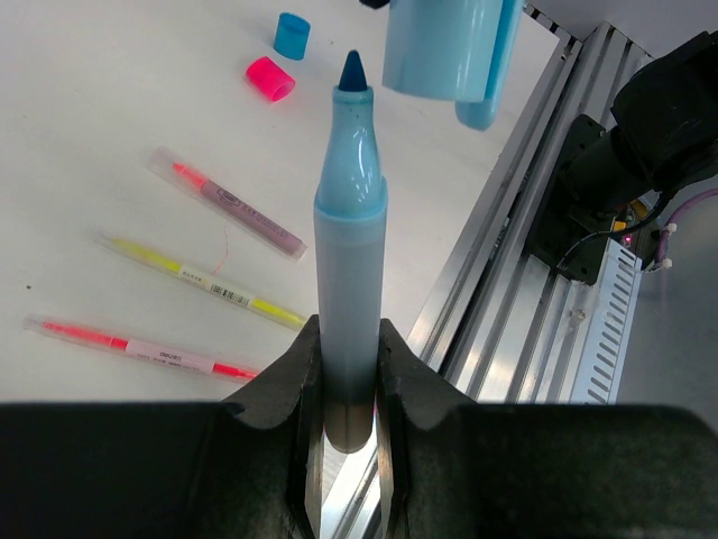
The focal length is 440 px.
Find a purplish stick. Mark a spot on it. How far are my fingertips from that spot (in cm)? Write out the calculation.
Where the fingertips would meet: pixel (355, 330), depth ~ 14.9 cm
Purplish stick: pixel (230, 202), depth ~ 29.8 cm
Ahead = object depth - fingertip depth = 29.8 - 14.9 = 14.9 cm
Right of the fingertips ~ -8.7 cm
Down from the fingertips ~ -6.8 cm
Total distance = sqrt(ahead**2 + right**2 + down**2) = sqrt(14.9**2 + (-8.7)**2 + (-6.8)**2) = 18.5 cm
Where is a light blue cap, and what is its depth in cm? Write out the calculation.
Pixel: (449, 51)
Edge pixels: (385, 52), (507, 65)
Span in pixels = sqrt((507 - 385)**2 + (65 - 52)**2) = 123 px
Physical span ~ 2.0 cm
Distance from the camera = focal length * physical span / span in pixels = 440 * 2.0 / 123 = 7.2 cm
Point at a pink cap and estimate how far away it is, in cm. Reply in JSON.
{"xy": [270, 79], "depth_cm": 34.0}
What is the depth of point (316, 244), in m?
0.09
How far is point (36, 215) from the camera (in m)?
0.26
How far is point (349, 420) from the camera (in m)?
0.12
